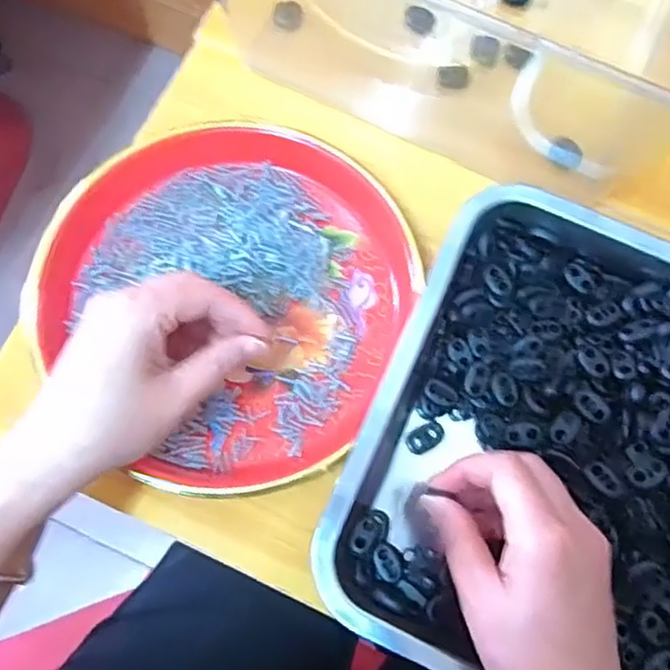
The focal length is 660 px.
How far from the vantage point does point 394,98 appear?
483mm

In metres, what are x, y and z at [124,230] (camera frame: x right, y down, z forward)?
(-0.132, -0.066, 0.413)

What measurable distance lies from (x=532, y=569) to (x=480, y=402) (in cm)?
12.5

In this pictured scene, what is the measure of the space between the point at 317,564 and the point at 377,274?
0.582 feet

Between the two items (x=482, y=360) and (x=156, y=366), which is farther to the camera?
(x=482, y=360)

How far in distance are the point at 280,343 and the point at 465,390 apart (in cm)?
11.4

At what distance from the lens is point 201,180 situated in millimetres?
424

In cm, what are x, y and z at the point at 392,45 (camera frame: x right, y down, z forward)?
(4.3, -21.3, 48.5)

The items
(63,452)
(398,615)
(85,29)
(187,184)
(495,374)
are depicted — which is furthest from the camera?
(85,29)

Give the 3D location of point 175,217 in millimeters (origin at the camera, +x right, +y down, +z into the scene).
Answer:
(-101, -74, 417)

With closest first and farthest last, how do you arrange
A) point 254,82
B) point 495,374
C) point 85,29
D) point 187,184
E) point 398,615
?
point 398,615, point 495,374, point 187,184, point 254,82, point 85,29

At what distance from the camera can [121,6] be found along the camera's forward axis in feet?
3.301

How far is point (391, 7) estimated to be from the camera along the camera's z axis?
0.485 metres

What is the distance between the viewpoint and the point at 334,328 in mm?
401

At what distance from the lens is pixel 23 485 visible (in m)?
0.278

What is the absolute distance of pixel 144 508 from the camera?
1.233 ft

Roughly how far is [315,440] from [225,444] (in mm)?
52

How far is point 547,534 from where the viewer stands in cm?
27.6

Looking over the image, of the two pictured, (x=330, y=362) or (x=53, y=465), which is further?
(x=330, y=362)

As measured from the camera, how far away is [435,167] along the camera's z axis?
0.466 meters

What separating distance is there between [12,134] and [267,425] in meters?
0.932

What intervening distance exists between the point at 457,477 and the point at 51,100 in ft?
3.352
